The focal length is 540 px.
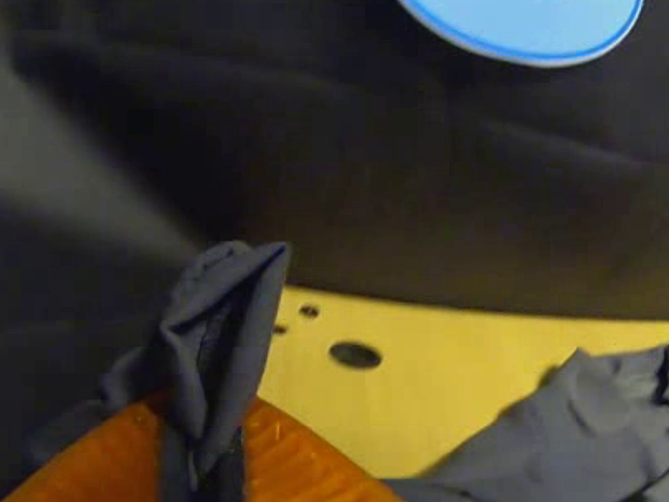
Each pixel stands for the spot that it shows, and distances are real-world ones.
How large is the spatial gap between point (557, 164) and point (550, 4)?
18.1 cm

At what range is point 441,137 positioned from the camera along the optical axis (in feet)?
1.64

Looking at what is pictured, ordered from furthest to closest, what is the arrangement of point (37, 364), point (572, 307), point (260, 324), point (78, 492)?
1. point (572, 307)
2. point (37, 364)
3. point (260, 324)
4. point (78, 492)

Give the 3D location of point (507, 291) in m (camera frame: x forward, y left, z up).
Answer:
(0.634, -0.213, -0.060)

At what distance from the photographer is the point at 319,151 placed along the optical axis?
0.51 metres

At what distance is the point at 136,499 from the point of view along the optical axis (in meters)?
0.09

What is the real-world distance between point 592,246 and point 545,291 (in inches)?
3.34

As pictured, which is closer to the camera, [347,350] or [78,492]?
[78,492]

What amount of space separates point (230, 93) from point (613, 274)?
1.696ft

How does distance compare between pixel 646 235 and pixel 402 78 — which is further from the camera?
pixel 646 235

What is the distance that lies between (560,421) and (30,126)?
1.966ft

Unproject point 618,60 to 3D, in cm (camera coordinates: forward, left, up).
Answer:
(44.8, -29.2, 19.1)

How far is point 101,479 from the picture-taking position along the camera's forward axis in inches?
3.73

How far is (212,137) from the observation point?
1.616 ft

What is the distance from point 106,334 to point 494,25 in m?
0.55

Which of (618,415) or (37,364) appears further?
(37,364)

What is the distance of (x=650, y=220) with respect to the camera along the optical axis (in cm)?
57.1

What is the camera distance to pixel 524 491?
359 millimetres

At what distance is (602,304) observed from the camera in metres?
0.65

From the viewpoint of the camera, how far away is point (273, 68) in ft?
1.47

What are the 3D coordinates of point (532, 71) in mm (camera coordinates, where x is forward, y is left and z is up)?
(456, -193, 177)

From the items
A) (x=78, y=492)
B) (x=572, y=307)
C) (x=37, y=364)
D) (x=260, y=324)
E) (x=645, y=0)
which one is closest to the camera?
(x=78, y=492)

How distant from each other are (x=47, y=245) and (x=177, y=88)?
0.23 metres
